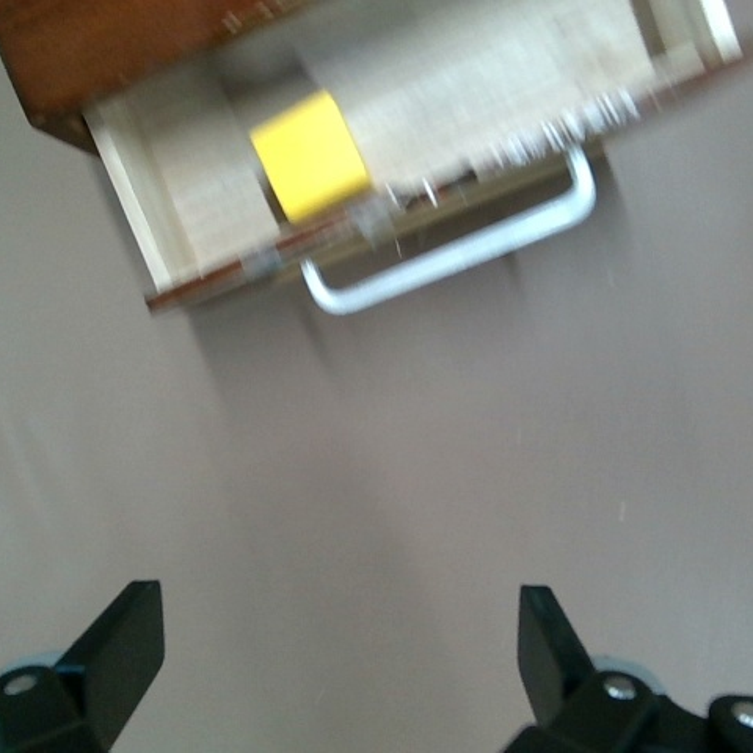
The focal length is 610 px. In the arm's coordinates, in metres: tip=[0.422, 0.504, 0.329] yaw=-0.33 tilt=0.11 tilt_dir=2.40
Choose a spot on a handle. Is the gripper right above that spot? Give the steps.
Handle: pixel (562, 212)
Going straight down, the gripper lands at: (412, 421)
Error right in the picture ≈ 0.083 m
Error up in the picture ≈ 0.130 m
Picture right, in the arm's axes = (cos(yaw), sin(yaw)) = (cos(-0.33), sin(-0.33)) = (0.946, -0.324)
Picture up, in the arm's axes = (-sin(yaw), cos(yaw)) = (0.324, 0.946)
Move = error right × picture right + error up × picture up = 0.083 × (0.946, -0.324) + 0.130 × (0.324, 0.946) = (0.121, 0.096) m
Goal = tip + move = (0.422, 0.504) + (0.121, 0.096) = (0.543, 0.600) m
Length of the move = √(0.121² + 0.096²) = 0.154 m
Lined up (within 0.02 m)? 0.154 ≥ 0.02, so no
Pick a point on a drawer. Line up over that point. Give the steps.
Drawer: pixel (471, 101)
Going straight down, the gripper lands at: (412, 421)
Error right in the picture ≈ 0.043 m
Error up in the picture ≈ 0.208 m
Picture right, in the arm's axes = (cos(yaw), sin(yaw)) = (cos(-0.33), sin(-0.33)) = (0.946, -0.324)
Picture up, in the arm's axes = (-sin(yaw), cos(yaw)) = (0.324, 0.946)
Move = error right × picture right + error up × picture up = 0.043 × (0.946, -0.324) + 0.208 × (0.324, 0.946) = (0.108, 0.183) m
Goal = tip + move = (0.422, 0.504) + (0.108, 0.183) = (0.530, 0.687) m
Length of the move = √(0.108² + 0.183²) = 0.212 m
Lined up already (within 0.02 m)? 0.212 ≥ 0.02, so no
